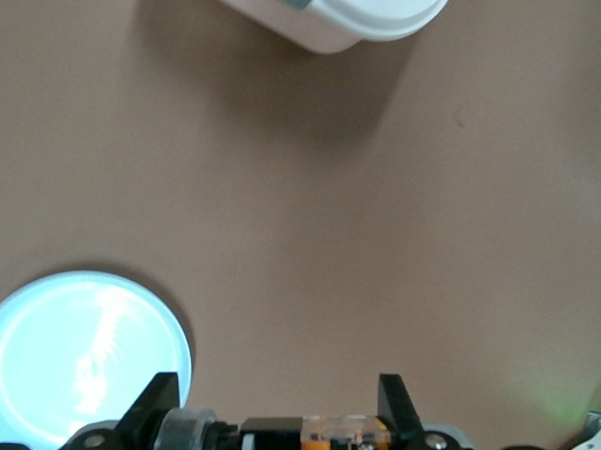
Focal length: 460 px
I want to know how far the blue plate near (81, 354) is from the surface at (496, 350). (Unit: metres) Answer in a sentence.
The 3D distance between the blue plate near (81, 354) and the surface at (496, 350) comes to 0.448 m.
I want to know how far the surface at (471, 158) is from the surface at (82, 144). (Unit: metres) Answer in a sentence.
The 3D distance between the surface at (471, 158) and the surface at (82, 144) comes to 0.395 m.
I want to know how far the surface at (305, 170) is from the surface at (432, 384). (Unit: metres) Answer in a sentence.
The 3D distance between the surface at (305, 170) and the surface at (432, 384) comes to 0.284 m.
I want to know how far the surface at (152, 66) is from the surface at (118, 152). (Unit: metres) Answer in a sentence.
The 3D distance between the surface at (152, 66) and the surface at (118, 152) comes to 0.085 m.
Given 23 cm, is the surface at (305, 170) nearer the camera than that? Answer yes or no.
no
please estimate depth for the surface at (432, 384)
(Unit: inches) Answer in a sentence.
In this image, the depth of the surface at (432, 384) is roughly 20.1 in.
